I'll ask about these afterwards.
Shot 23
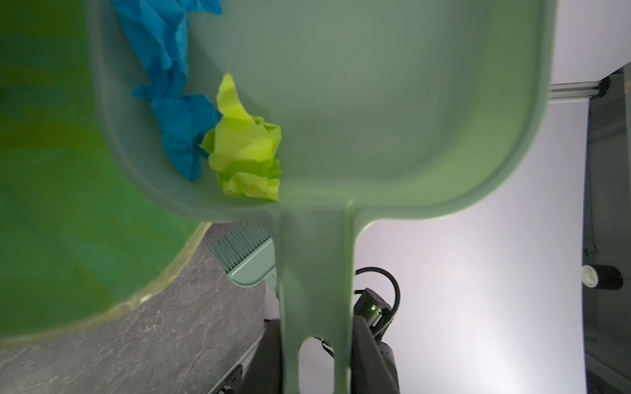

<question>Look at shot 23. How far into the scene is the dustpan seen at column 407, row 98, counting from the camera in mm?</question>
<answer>Looks like 95 millimeters.</answer>
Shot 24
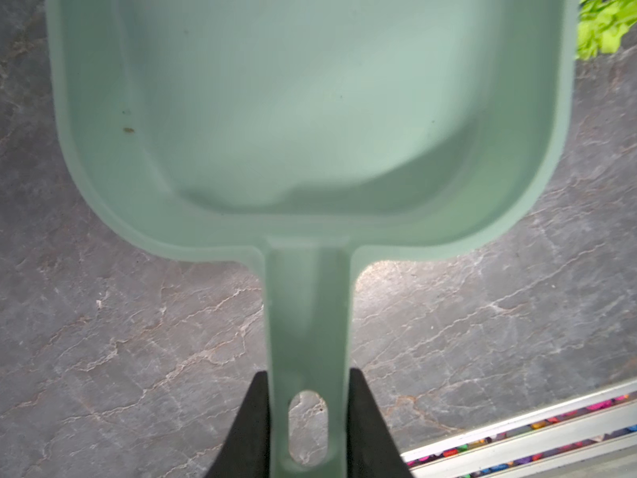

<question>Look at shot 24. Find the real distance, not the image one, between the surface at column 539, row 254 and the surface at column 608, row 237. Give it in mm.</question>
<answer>About 39 millimeters, straight-line.</answer>
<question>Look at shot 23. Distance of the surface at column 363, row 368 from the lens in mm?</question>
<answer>Estimated at 68 millimeters.</answer>
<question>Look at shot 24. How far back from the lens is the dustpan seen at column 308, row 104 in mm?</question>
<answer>I'd say 109 millimeters.</answer>
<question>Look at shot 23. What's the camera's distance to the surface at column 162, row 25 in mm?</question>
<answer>The depth is 85 millimeters.</answer>
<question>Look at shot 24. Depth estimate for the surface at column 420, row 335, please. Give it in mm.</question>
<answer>It's 187 millimeters away.</answer>
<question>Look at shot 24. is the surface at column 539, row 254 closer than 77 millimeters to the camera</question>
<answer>no</answer>
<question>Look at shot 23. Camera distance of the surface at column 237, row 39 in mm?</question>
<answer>Roughly 93 millimeters from the viewpoint.</answer>
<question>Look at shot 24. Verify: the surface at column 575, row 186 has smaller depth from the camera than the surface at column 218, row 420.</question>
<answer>yes</answer>
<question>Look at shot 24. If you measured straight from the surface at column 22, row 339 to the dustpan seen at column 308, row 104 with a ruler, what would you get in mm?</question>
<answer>Roughly 253 millimeters.</answer>
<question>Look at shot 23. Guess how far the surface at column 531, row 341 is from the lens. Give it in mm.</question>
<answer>Depth: 701 millimeters.</answer>
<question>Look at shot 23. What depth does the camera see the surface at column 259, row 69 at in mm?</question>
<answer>Somewhere near 95 millimeters.</answer>
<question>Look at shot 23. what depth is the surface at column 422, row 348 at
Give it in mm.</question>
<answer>Roughly 776 millimeters.</answer>
